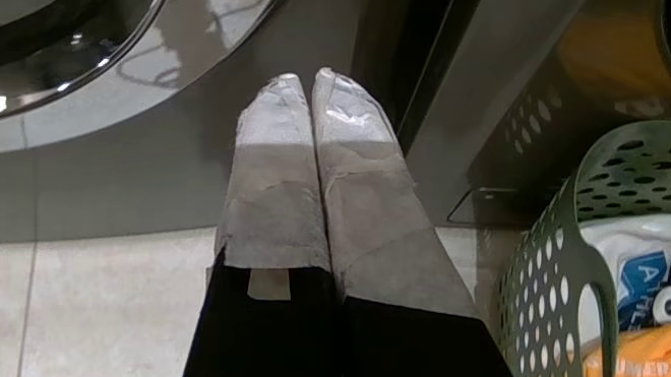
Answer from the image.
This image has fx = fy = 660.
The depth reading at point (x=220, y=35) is 16 inches.
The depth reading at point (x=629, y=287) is 27 inches.
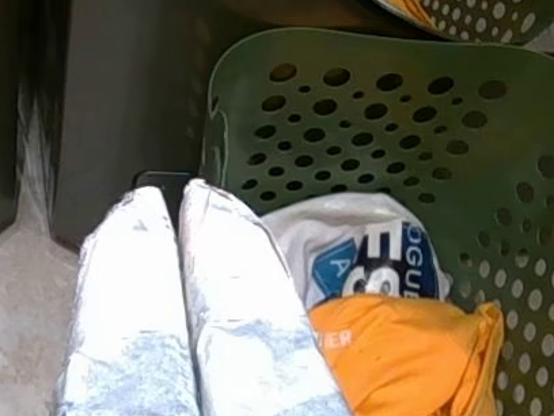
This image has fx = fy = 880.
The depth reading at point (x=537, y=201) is 28 inches.
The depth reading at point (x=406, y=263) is 29 inches.
